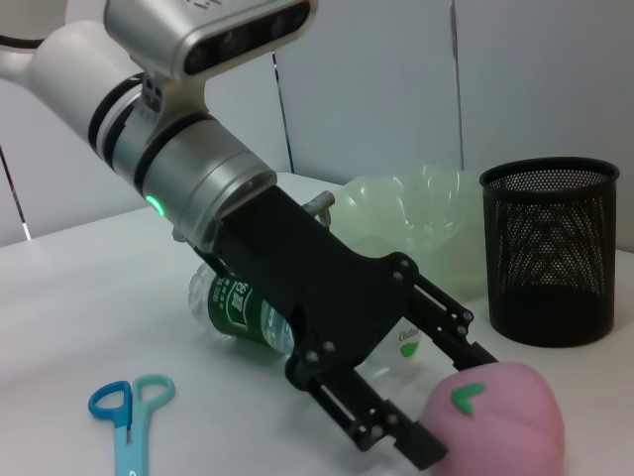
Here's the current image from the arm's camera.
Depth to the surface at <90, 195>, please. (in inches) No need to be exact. 33 in
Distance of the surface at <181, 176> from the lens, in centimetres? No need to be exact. 29 cm
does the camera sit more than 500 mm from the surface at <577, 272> no
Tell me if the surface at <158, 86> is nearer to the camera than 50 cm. yes
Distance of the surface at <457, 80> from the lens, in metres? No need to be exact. 0.60 m
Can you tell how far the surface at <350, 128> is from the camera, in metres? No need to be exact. 0.80 m
